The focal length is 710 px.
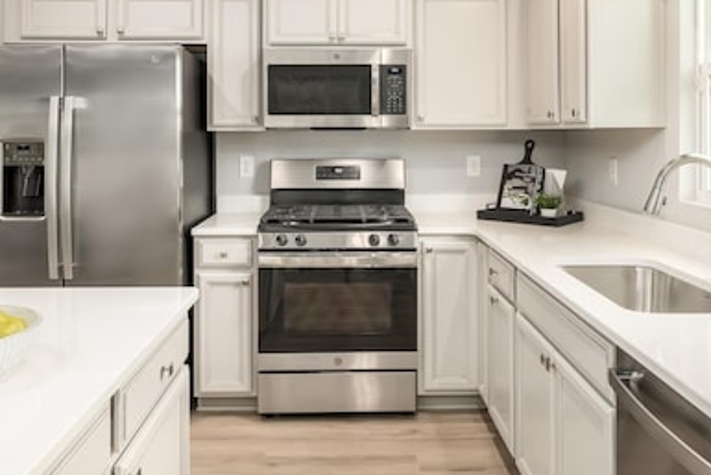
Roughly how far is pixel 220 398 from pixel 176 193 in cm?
104

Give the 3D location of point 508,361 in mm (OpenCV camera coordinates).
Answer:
(596, 479, 2788)

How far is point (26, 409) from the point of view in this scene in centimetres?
110

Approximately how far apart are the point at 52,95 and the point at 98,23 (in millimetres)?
660

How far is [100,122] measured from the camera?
3.17 metres

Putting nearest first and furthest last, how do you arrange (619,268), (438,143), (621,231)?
(619,268)
(621,231)
(438,143)

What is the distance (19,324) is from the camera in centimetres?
126

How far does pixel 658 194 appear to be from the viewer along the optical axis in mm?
2000

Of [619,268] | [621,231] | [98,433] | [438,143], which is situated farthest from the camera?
[438,143]

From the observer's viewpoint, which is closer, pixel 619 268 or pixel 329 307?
pixel 619 268

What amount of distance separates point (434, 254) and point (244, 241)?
91 cm

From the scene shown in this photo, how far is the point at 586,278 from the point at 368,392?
1368 millimetres

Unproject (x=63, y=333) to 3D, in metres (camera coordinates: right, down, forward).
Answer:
(-0.62, 0.20, 1.53)

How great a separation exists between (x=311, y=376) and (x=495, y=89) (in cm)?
174

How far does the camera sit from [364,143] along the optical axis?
4.00m

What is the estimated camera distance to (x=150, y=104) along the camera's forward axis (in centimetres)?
318

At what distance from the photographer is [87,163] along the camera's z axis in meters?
3.17

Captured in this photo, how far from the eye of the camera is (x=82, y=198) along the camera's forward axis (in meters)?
3.18

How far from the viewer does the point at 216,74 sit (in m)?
3.63

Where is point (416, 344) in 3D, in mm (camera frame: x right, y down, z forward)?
(288, 504, 3383)

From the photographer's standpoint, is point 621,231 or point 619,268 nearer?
point 619,268

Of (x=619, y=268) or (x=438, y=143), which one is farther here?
(x=438, y=143)

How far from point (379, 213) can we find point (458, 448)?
120cm
